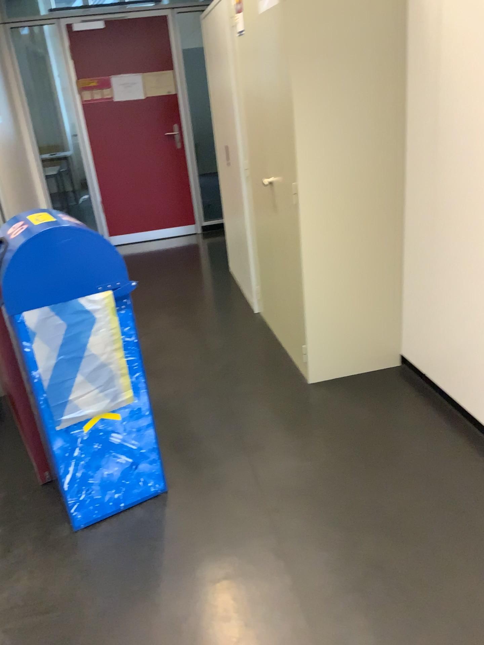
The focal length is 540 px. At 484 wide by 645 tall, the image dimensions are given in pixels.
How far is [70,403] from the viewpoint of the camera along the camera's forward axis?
1.78 metres

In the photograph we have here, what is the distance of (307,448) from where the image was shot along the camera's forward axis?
7.32 ft

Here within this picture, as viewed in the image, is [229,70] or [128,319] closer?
[128,319]

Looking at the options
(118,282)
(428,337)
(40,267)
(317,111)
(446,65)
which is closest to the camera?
(40,267)

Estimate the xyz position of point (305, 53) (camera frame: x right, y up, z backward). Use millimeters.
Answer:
(255, 1045, -2135)

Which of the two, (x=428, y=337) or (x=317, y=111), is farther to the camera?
(x=428, y=337)

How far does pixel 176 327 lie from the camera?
138 inches

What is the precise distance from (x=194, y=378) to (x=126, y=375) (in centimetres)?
104

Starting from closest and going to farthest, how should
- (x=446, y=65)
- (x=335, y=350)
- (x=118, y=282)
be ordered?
(x=118, y=282)
(x=446, y=65)
(x=335, y=350)

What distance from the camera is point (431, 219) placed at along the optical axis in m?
2.27

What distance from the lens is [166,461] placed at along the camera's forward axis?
2.25 m

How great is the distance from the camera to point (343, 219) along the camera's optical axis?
2.44 m

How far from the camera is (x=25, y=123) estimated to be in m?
4.50

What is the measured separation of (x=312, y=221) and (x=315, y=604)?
4.98ft

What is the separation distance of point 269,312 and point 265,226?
0.54 m

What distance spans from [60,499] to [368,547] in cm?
117

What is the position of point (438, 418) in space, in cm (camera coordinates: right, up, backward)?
(86, -45, -234)

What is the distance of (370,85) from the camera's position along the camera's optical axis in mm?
2242

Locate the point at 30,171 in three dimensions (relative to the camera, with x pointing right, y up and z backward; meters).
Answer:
(-1.75, 1.20, -4.45)

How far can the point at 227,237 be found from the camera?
4.22 meters

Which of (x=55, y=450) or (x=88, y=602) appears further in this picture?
(x=55, y=450)

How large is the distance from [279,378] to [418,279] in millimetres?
853

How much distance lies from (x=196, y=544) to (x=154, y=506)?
0.27 metres
